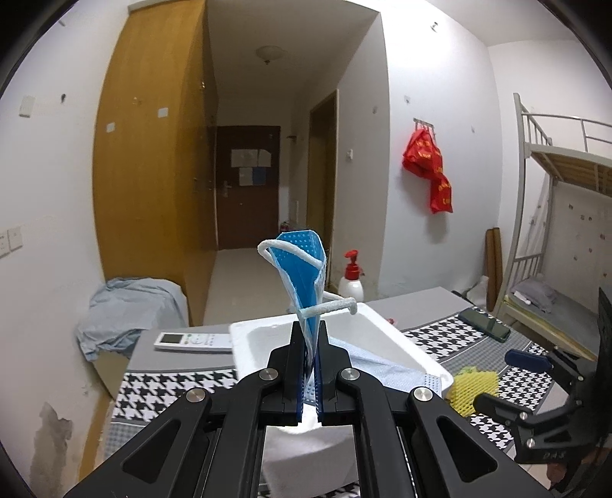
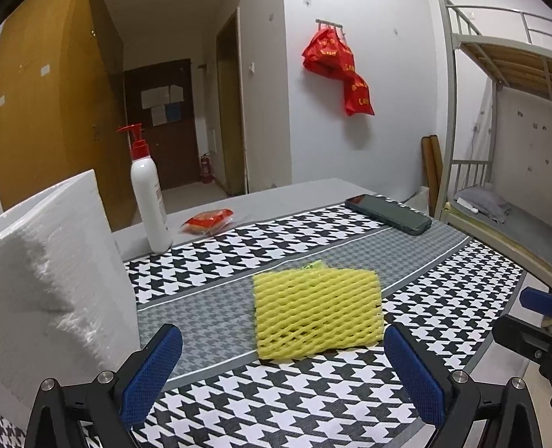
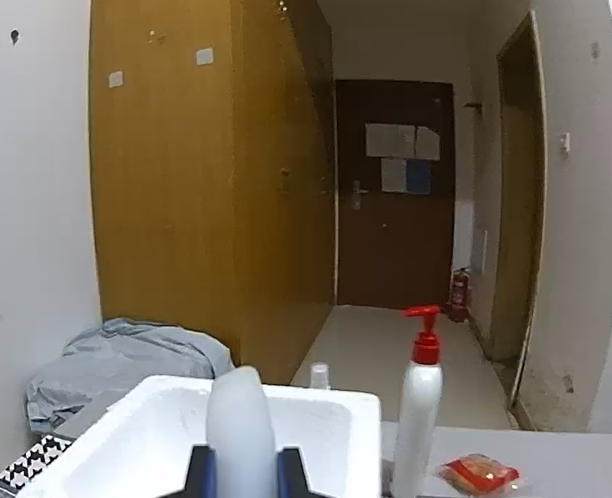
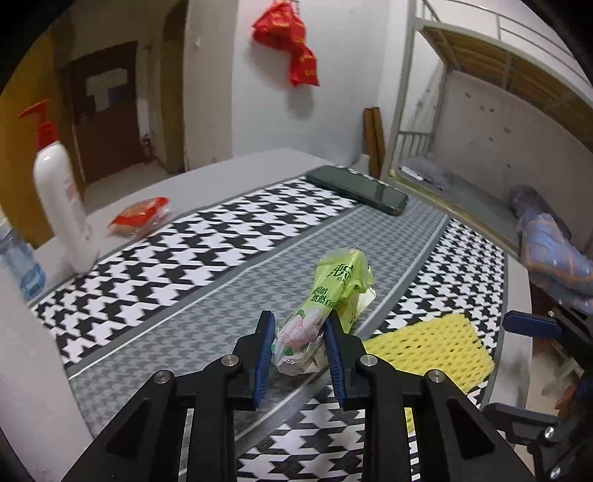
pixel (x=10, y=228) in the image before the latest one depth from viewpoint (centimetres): 115
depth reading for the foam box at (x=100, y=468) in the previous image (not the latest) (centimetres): 22
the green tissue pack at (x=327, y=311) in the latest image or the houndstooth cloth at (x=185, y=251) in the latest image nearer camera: green tissue pack
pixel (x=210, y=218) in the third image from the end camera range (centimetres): 39
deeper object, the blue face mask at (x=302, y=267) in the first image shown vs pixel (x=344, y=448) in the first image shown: pixel (x=344, y=448) in the first image shown
